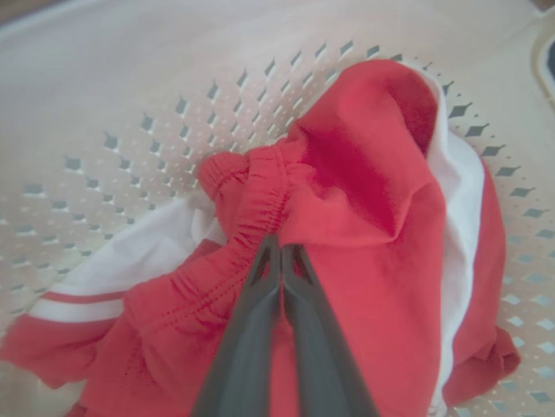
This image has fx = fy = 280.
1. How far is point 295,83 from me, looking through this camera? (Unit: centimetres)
Roughly 14.0 cm.
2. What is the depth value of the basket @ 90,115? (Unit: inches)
About 3.8 in from the camera.
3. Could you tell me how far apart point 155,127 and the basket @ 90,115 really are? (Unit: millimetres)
The distance is about 27 mm.
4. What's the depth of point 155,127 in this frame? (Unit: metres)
Roughly 0.121 m.
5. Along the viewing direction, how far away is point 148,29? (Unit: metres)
The depth is 0.085 m.
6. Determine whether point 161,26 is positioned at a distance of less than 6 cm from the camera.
no
